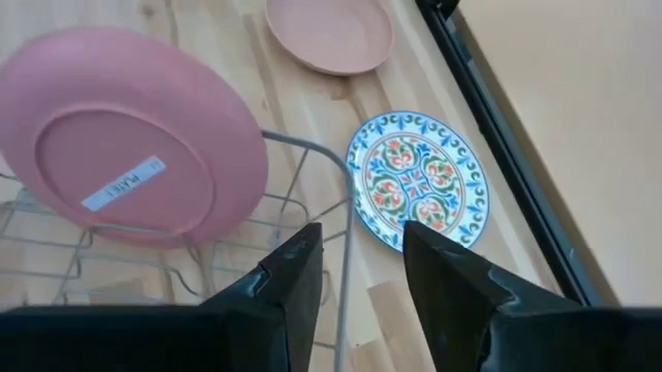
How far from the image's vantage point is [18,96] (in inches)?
7.89

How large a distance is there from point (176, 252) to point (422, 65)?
1.431 feet

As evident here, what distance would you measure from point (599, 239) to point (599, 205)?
0.059 meters

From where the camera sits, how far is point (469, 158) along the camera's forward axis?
18.34 inches

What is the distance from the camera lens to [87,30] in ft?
0.640

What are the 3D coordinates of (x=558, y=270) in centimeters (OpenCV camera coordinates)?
(30.6, 11.4, 44.9)

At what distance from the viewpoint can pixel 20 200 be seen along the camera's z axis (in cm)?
30.9

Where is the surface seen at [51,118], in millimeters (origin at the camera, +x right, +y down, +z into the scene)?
(-174, -42, 206)

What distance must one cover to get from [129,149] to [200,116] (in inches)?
2.25

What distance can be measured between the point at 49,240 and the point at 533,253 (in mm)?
551

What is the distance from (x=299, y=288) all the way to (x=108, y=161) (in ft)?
0.737

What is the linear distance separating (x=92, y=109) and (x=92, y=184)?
2.65 inches

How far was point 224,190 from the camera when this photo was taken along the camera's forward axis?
0.835 ft

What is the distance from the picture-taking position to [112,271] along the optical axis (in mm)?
309

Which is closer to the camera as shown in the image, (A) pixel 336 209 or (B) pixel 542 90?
(A) pixel 336 209

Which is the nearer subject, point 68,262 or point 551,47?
point 68,262

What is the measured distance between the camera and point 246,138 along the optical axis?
9.36 inches

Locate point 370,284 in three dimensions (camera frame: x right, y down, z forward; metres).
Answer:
(0.044, 0.109, 0.370)

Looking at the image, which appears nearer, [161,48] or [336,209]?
[161,48]

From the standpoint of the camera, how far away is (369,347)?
1.131ft

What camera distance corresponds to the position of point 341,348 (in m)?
0.332

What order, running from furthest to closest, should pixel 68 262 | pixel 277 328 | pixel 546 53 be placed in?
pixel 546 53, pixel 68 262, pixel 277 328

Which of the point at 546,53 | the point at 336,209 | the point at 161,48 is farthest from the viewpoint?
the point at 546,53
